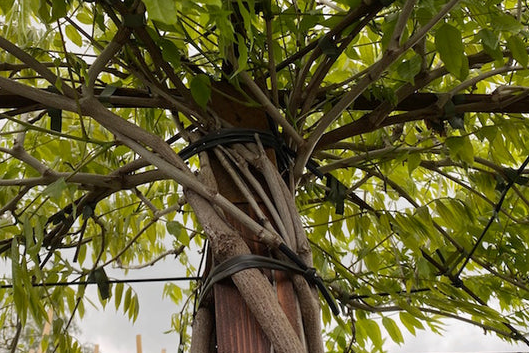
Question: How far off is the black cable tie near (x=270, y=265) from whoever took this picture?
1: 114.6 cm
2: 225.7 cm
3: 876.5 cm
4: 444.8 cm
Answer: 1

